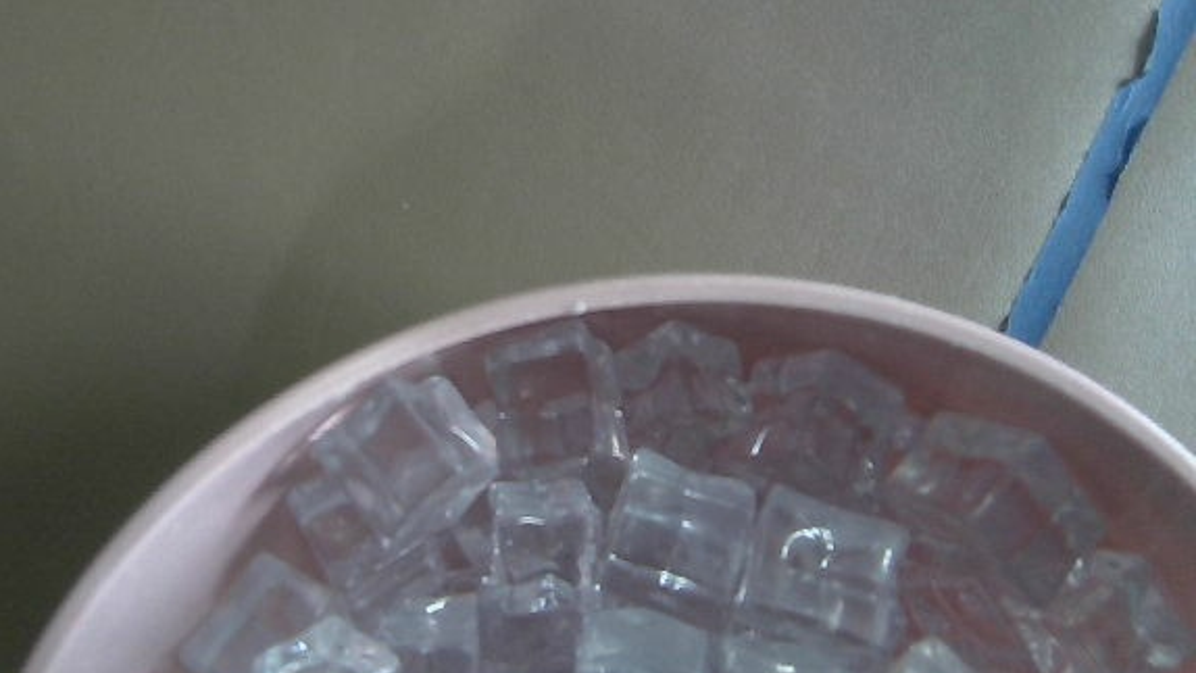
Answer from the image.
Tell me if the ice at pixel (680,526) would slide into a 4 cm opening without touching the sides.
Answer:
Yes
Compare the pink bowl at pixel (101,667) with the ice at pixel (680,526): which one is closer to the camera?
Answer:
The pink bowl is nearer.
